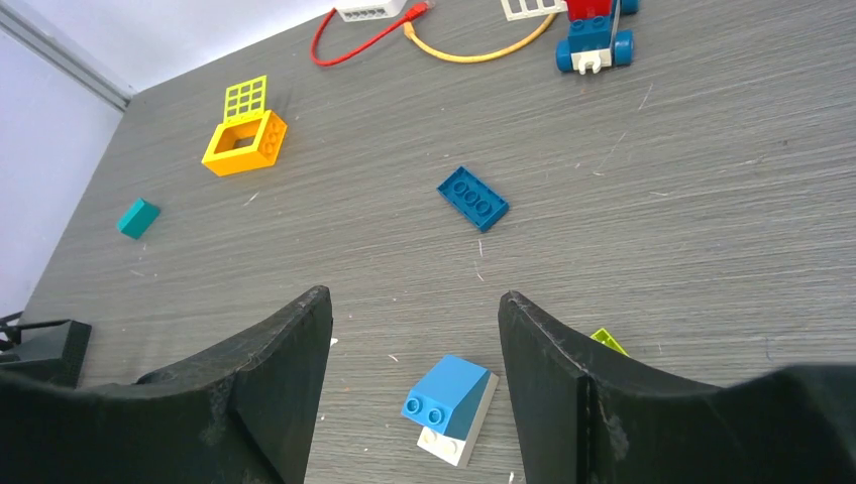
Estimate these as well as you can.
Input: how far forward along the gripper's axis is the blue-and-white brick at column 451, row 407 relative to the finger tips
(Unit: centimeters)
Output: Around 0.9 centimeters to go.
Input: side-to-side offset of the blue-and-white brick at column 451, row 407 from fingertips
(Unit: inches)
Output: About 0.8 inches to the right.
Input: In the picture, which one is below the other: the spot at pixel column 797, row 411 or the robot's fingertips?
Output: In the picture, the spot at pixel column 797, row 411 is below the robot's fingertips.
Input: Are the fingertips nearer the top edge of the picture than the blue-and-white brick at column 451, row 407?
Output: Yes.
